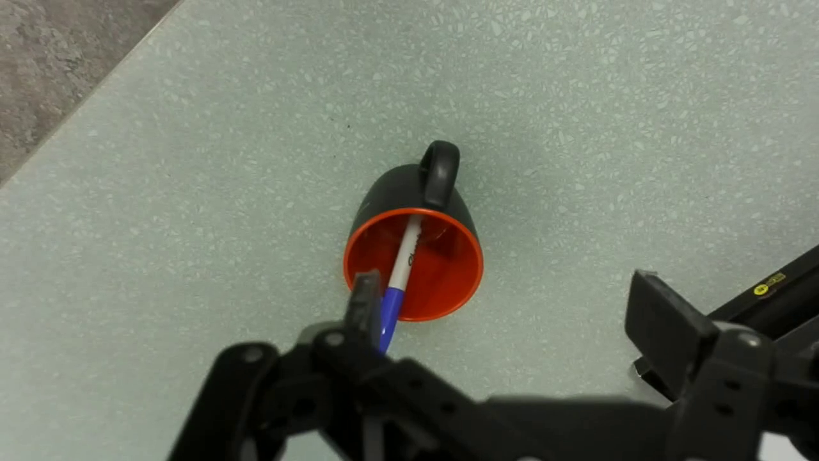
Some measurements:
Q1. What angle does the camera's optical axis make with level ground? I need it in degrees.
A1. 59°

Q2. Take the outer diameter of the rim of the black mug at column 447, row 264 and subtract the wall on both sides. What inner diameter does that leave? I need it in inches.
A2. 3.2 inches

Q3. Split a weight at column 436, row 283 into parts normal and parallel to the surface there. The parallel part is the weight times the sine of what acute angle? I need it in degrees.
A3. 83°

